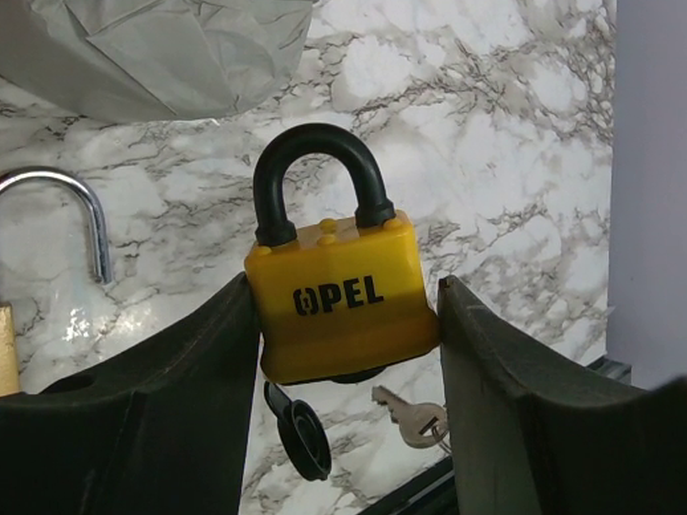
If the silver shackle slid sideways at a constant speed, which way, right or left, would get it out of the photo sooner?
left
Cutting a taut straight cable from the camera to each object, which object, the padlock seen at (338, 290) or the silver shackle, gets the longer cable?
the silver shackle
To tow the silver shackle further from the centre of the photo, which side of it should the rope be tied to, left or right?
left
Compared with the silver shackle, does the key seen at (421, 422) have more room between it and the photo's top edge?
yes
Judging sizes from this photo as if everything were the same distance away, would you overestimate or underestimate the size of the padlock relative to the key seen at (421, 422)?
overestimate
